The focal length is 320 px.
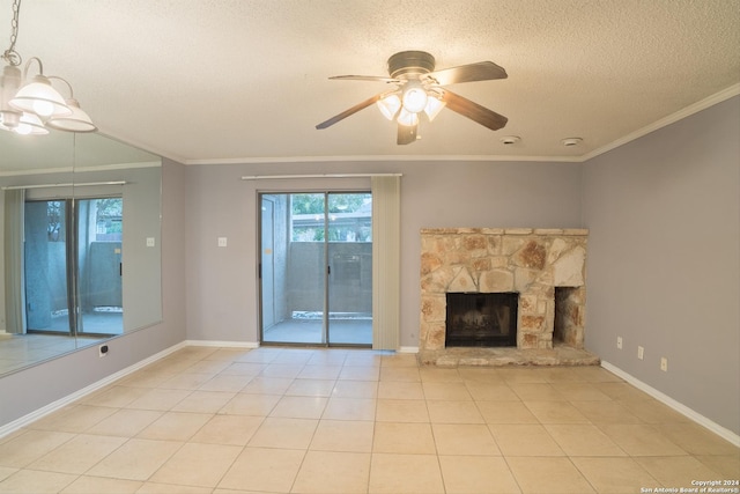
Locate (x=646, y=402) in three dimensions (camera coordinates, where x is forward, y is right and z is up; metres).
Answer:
(2.84, 2.42, -1.35)

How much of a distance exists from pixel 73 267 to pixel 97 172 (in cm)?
92

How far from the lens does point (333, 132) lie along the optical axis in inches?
125

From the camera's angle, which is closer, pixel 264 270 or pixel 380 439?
pixel 380 439

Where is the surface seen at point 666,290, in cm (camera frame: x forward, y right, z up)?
(280, 256, -38)

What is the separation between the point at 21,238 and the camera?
2.55 metres

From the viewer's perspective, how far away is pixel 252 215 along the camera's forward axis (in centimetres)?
424

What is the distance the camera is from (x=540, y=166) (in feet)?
13.3

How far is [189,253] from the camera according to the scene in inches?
171

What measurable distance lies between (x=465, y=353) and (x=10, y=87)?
403 cm

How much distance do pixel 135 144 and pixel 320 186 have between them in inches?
80.4

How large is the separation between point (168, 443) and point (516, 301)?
12.4 feet

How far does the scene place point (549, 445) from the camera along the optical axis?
89.0 inches

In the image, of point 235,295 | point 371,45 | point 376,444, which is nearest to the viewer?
point 371,45

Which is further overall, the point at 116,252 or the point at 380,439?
the point at 116,252

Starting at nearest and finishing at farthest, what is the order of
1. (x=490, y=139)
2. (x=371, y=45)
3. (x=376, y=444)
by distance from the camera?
1. (x=371, y=45)
2. (x=376, y=444)
3. (x=490, y=139)

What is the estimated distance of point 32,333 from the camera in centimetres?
265

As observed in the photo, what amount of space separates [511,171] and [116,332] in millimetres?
4795

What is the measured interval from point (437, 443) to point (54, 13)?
10.7 ft

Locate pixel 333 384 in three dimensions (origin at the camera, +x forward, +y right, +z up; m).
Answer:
(3.22, -0.36, -1.36)

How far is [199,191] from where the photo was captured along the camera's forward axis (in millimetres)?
4293

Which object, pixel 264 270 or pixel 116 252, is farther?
pixel 264 270

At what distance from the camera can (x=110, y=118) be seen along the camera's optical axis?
2.84 m
